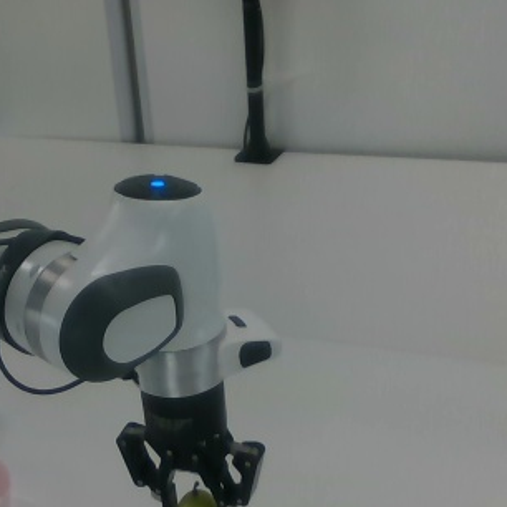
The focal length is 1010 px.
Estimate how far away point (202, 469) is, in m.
0.913
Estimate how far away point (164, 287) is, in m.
0.758
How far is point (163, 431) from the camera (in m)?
0.881
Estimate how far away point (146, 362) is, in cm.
83.6
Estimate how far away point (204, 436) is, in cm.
88.0
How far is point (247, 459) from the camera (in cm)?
89.0
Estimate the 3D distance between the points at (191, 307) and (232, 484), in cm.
21.4
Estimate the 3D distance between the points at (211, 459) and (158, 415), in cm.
7.5
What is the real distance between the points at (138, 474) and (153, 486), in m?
0.018
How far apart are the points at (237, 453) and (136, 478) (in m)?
0.112
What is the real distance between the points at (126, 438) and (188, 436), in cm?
8.5
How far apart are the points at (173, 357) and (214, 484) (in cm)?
15.5
